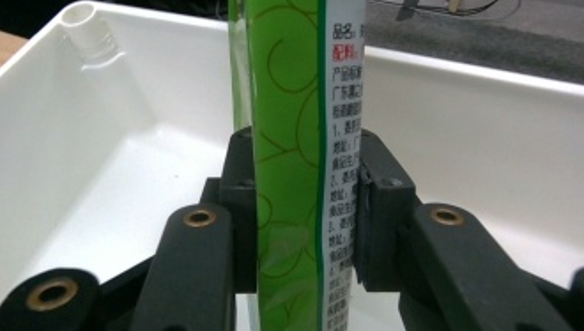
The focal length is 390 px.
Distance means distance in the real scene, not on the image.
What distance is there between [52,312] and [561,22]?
1.539 metres

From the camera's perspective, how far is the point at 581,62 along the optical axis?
1123 mm

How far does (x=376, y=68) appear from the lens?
13.9 cm

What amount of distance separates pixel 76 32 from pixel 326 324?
6.77 inches

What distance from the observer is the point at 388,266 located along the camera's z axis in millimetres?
82

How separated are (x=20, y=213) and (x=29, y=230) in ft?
0.039

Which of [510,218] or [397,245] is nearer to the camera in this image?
[397,245]

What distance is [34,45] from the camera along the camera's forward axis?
0.165m

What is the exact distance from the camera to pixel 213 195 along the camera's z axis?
0.088m

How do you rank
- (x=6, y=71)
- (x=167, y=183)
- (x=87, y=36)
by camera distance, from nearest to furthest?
1. (x=6, y=71)
2. (x=87, y=36)
3. (x=167, y=183)

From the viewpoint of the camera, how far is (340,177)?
0.077 meters

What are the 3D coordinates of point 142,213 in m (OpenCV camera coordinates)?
(-0.081, 0.026, 0.206)

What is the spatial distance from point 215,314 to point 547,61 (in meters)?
1.371

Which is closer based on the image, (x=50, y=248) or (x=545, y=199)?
(x=545, y=199)

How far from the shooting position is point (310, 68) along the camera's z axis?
0.221 feet

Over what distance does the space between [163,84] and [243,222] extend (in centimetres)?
14.5

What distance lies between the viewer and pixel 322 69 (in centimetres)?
6.8

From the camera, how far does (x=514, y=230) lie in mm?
178

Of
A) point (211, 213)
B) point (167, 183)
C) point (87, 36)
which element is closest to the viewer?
point (211, 213)

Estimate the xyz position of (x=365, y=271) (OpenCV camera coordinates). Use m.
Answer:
(0.015, 0.022, 0.083)

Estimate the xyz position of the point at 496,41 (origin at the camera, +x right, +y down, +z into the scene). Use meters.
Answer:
(0.642, -0.390, 1.206)

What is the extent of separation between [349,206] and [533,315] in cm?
3.6

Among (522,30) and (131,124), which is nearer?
(131,124)
